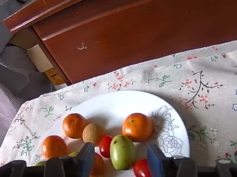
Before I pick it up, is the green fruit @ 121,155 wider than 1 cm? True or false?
true
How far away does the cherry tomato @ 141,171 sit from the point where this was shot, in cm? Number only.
19
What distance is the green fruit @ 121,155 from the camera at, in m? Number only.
0.21
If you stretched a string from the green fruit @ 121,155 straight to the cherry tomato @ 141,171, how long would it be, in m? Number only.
0.03
